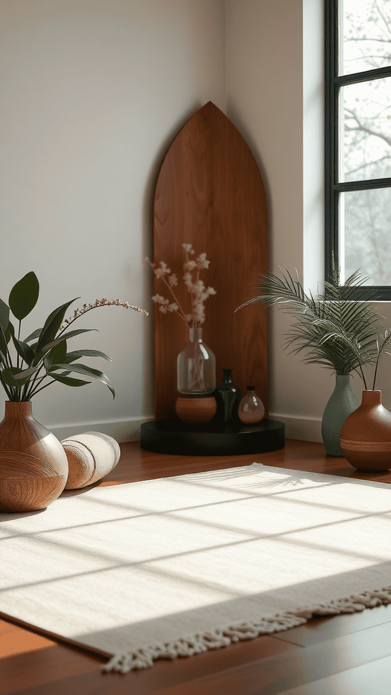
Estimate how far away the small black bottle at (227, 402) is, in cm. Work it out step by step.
Opposite edges: (229, 369), (227, 427)
True size ≈ 31.2 cm
Apparent size = √((229 - 227)² + (427 - 369)²) = 58 px
Focal length ≈ 810 px
Distance from the camera = focal length × true size / apparent size = 810 × 31.2 / 58 = 435.7 cm
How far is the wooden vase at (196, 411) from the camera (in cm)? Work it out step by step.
Opposite edges: (175, 410), (216, 409)
True size ≈ 21.9 cm
Apparent size = √((216 - 175)² + (410 - 409)²) = 41 px
Distance from the camera = focal length × true size / apparent size = 810 × 21.9 / 41 = 432.7 cm
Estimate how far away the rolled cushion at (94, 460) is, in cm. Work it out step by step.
Opposite edges: (63, 448), (120, 449)
True size ≈ 22.6 cm
Apparent size = √((120 - 63)² + (449 - 448)²) = 57 px
Distance from the camera = focal length × true size / apparent size = 810 × 22.6 / 57 = 321.2 cm
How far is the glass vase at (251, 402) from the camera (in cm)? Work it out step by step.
Opposite edges: (250, 386), (250, 423)
True size ≈ 19.9 cm
Apparent size = 423 - 386 = 37 px
Distance from the camera = focal length × true size / apparent size = 810 × 19.9 / 37 = 435.6 cm
